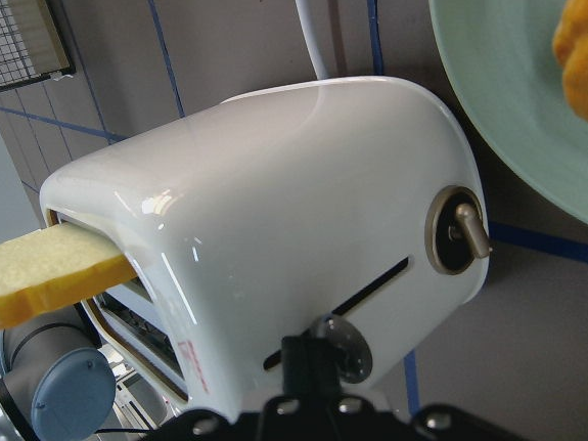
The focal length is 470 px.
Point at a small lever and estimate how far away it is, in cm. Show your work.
Pixel: (466, 216)
Opposite edges: (461, 203), (485, 256)
Apparent size = √((485 − 461)² + (256 − 203)²) = 58 px
Actual size ≈ 2.6 cm
Depth = focal length × actual size / apparent size = 470 × 2.6 / 58 = 21.1 cm
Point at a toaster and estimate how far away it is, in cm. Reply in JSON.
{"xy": [282, 208], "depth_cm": 17.0}
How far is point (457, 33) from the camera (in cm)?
19.4
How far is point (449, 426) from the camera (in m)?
0.102
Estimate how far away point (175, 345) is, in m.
0.178
